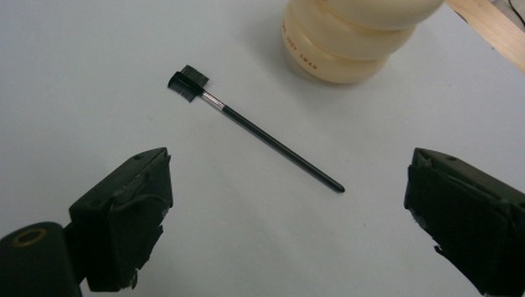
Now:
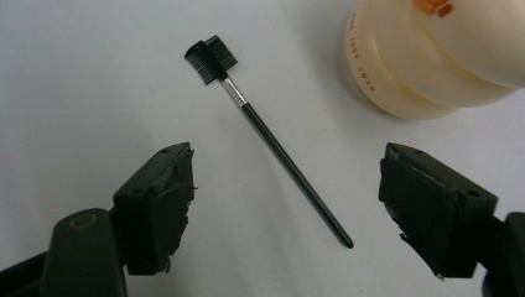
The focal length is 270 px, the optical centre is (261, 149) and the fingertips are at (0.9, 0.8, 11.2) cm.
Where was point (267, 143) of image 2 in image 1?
[250, 131]
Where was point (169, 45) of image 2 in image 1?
[153, 82]
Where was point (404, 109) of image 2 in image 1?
[346, 75]
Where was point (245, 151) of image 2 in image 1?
[235, 142]
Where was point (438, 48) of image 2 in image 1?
[343, 20]
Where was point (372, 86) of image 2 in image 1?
[313, 65]
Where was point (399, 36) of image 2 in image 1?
[316, 22]
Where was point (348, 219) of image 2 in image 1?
[334, 171]
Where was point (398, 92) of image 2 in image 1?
[336, 64]
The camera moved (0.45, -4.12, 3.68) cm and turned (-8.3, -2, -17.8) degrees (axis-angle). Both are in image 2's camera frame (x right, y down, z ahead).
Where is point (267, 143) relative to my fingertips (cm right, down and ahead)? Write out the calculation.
Match in image 1: (250, 131)
Lens distortion: small
Without the rotation = (250, 131) rotated by (8.3, 2, 17.8) degrees = (271, 91)
Parallax in y = 91 - 143 = -52 px
Pixels from centre = 91 - 149 = -58 px
Depth = (focal length × move down - pixels from centre × move ahead) / parallax = (270 × (-4.12) - (-58) × 3.68) / (-52) = (-1112.4 - (-213.44)) / (-52) = -898.96 / (-52) = 17.3 cm
Right of the camera = (x - centre x) × depth / focal length = (267 - 261) × 17.3 / 270 = 0.4 cm
Down from the camera = (y - centre y) × depth / focal length = (143 - 149) × 17.3 / 270 = -0.4 cm
Offset = (right, down, depth) - fingertips = (0.4, -0.4, 17.3) - (0.9, 0.8, 11.2) = (-0.5, -1.2, 6.1) cm
Between the fingers? no
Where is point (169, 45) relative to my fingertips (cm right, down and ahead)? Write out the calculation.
Match in image 1: (153, 82)
Lens distortion: small
Without the rotation = (153, 82) rotated by (8.3, 2, 17.8) degrees = (191, 10)
Parallax in y = 10 - 45 = -35 px
Pixels from centre = 10 - 149 = -139 px
Depth = (focal length × move down - pixels from centre × move ahead) / parallax = (270 × (-4.12) - (-139) × 3.68) / (-35) = (-1112.4 - (-511.52)) / (-35) = -600.88 / (-35) = 17.2 cm
Right of the camera = (x - centre x) × depth / focal length = (169 - 261) × 17.2 / 270 = -5.9 cm
Down from the camera = (y - centre y) × depth / focal length = (45 - 149) × 17.2 / 270 = -6.6 cm
Offset = (right, down, depth) - fingertips = (-5.9, -6.6, 17.2) - (0.9, 0.8, 11.2) = (-6.8, -7.4, 6.0) cm
Between the fingers? no
